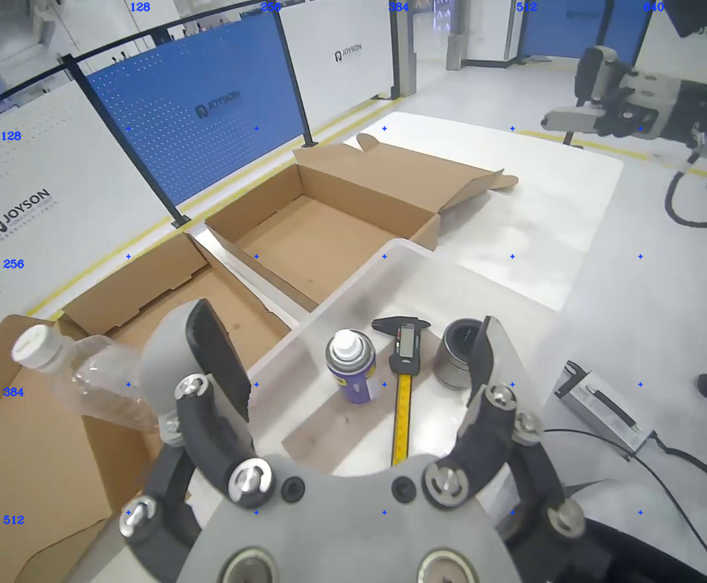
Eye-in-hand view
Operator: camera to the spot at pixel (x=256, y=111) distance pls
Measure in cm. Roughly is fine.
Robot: About 216 cm.
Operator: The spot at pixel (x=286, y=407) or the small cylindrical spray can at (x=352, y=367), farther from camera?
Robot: The spot at pixel (x=286, y=407).
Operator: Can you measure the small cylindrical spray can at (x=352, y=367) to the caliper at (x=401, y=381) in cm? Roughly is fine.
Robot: About 10 cm.
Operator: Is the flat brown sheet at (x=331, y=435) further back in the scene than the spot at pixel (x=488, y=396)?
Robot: Yep.
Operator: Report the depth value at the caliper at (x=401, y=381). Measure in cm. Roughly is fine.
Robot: About 29 cm.
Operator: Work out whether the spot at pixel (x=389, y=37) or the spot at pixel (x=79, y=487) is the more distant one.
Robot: The spot at pixel (x=389, y=37).
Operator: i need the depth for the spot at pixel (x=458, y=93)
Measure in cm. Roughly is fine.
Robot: About 284 cm.
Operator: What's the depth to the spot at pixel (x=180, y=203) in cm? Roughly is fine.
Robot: About 212 cm.
